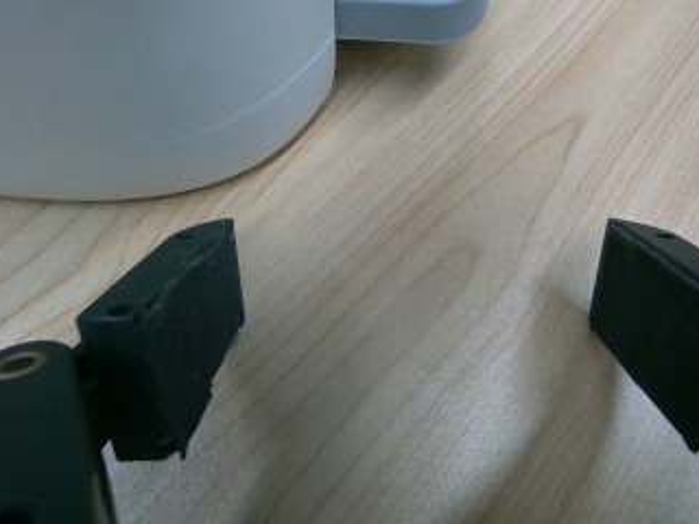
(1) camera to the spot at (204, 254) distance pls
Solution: 8.4 cm.
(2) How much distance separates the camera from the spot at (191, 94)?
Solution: 9.4 cm.
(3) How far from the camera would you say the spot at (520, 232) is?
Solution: 10.9 cm.
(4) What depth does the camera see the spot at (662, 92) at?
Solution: 12.5 cm.
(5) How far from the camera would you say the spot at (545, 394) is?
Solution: 9.3 cm.
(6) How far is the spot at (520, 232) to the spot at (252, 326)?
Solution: 6.5 cm.
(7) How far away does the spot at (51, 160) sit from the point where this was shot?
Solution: 10.4 cm.
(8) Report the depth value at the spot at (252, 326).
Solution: 10.3 cm.
